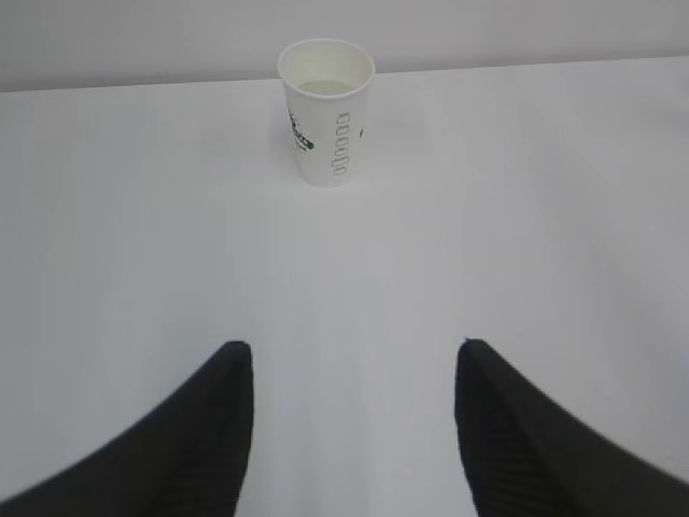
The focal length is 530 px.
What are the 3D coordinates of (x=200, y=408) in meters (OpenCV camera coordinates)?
(-0.024, 0.028, 0.090)

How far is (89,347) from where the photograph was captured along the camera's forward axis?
1.334 feet

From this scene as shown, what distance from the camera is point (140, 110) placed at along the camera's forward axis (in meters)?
0.603

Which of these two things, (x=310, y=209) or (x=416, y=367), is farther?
(x=310, y=209)

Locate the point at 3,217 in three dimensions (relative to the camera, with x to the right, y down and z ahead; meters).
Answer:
(-0.316, -0.022, 0.495)

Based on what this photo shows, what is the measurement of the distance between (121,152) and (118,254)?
142mm

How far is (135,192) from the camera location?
516 millimetres

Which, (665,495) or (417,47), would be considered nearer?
(665,495)

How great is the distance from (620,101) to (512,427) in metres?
0.631

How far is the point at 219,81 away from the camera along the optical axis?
0.671m

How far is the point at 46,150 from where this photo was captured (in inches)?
21.90

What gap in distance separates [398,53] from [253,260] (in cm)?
35.6

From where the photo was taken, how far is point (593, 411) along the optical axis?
0.375 metres

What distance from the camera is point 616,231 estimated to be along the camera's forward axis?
487 mm

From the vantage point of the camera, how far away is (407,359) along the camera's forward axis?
1.317 feet

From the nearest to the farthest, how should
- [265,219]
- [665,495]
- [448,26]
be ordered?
1. [665,495]
2. [265,219]
3. [448,26]

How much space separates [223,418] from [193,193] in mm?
445

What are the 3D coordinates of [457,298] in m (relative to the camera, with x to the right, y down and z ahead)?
(0.093, 0.048, 0.438)

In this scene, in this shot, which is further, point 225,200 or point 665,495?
point 225,200

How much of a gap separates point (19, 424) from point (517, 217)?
1.421 feet

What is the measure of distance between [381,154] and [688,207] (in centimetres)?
29.7

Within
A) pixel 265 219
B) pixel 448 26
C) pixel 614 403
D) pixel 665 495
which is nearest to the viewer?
pixel 665 495

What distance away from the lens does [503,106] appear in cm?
61.1
